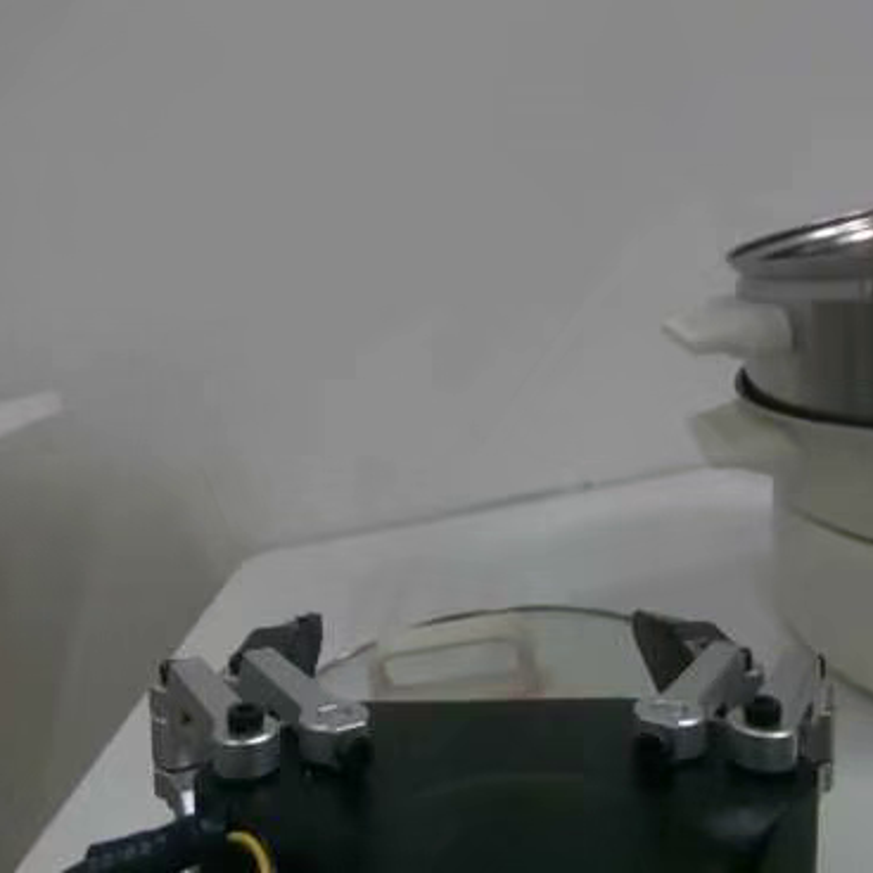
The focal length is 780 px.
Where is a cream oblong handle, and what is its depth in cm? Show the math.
Position in the image: (741, 328)
Opposite edges: (665, 327), (791, 327)
Size in pixels = 791 - 665 = 126 px
Real size ~ 6.3 cm
Depth = focal length * real size / size in pixels = 780 * 6.3 / 126 = 39.0 cm
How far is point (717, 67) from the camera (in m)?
0.660
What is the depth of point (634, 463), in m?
0.755
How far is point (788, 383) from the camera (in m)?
0.369
